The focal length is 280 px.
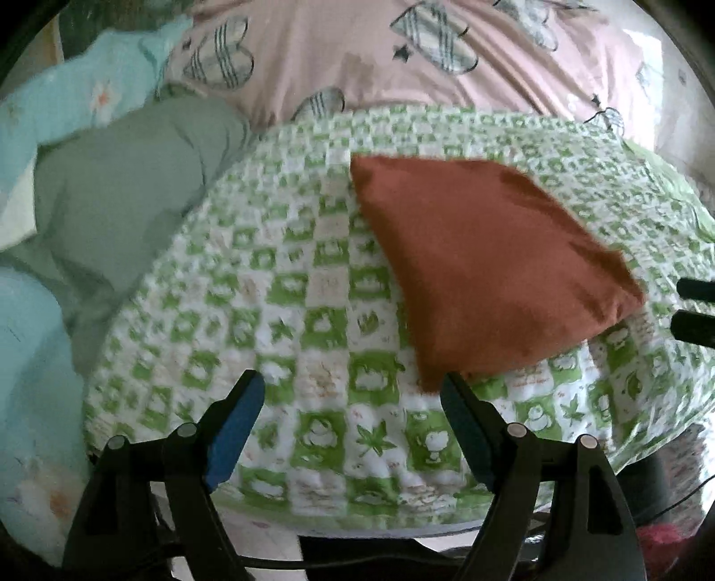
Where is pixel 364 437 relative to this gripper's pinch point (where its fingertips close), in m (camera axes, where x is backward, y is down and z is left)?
(-0.039, 0.057, -0.009)

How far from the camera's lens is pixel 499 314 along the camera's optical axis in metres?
0.18

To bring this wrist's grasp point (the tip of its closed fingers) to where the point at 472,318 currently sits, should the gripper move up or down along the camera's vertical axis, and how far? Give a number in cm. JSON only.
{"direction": "up", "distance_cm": 2.2}

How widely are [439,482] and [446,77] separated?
70.3cm

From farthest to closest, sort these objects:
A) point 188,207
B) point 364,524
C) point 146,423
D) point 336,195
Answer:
point 188,207, point 336,195, point 146,423, point 364,524

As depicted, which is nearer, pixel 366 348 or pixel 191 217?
pixel 366 348

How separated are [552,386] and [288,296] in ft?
0.81

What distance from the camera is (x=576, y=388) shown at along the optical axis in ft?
0.53

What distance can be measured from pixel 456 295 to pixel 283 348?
14.4 cm

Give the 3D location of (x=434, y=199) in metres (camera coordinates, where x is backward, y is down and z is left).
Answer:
(-0.271, -0.107, -0.087)

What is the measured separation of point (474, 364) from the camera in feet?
0.54

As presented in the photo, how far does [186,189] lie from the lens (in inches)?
15.43

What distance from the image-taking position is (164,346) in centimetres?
24.3

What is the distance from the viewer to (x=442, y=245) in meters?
0.22

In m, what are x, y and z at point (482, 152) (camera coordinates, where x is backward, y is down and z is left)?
(-0.404, -0.267, -0.235)

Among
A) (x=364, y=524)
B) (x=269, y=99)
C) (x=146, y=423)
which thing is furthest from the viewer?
(x=269, y=99)

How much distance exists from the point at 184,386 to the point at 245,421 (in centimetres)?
17.0

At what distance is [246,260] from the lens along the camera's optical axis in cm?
30.9

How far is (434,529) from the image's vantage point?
0.483 feet

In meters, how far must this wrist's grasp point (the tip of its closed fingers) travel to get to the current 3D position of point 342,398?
0.07

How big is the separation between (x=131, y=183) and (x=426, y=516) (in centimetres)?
53.0

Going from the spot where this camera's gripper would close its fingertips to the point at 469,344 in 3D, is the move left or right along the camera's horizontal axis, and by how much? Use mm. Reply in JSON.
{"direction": "right", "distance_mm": 79}

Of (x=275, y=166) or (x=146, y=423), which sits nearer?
(x=146, y=423)

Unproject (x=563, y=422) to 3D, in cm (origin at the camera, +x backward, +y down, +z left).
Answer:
(-14.9, 9.3, -16.1)

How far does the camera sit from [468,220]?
24.3 cm

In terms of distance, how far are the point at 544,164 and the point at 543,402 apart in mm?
435

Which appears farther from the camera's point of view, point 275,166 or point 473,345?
point 275,166
